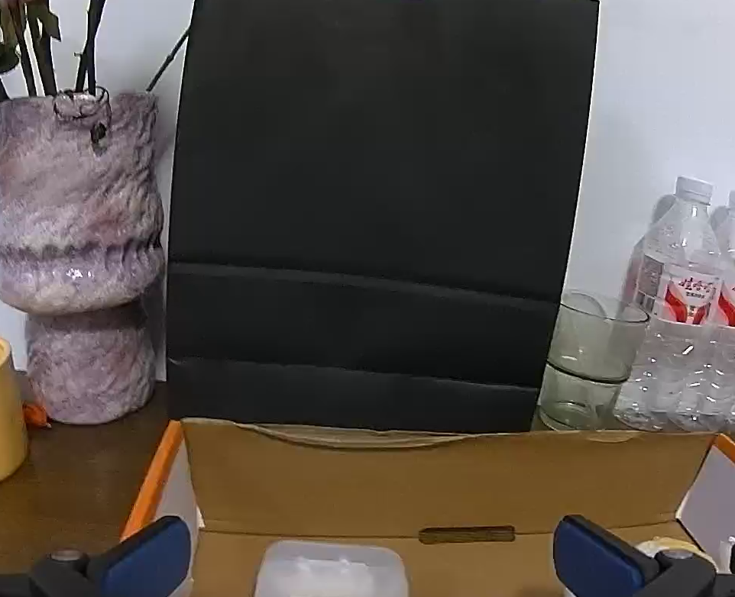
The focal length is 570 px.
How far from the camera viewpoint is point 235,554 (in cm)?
27.3

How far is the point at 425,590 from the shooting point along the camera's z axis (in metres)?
0.262

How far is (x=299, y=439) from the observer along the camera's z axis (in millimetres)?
276

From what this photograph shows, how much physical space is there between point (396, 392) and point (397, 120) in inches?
6.85

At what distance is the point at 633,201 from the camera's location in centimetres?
45.7

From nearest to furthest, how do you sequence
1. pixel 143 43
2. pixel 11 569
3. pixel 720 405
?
1. pixel 11 569
2. pixel 143 43
3. pixel 720 405

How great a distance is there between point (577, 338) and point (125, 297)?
33.2cm

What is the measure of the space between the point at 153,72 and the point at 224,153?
0.493 ft

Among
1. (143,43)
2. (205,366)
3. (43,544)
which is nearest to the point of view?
(43,544)

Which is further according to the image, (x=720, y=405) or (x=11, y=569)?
(x=720, y=405)

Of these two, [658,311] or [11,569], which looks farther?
[658,311]

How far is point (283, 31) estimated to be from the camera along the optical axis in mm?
320

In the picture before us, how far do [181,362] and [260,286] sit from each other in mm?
74

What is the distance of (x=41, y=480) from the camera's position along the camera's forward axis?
0.314 m

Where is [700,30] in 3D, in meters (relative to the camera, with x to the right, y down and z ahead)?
(0.291, -0.251, 0.407)

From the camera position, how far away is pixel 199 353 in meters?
0.362

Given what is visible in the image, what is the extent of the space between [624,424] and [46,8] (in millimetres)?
535

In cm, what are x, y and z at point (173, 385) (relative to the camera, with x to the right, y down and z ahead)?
(-13.0, 5.6, 36.4)

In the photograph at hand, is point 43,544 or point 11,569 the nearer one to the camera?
point 11,569

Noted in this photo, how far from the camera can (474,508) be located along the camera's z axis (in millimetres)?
300

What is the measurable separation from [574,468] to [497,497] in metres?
0.049

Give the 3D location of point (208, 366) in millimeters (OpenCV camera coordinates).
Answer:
(-104, 43, 364)

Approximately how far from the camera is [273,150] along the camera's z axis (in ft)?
1.100
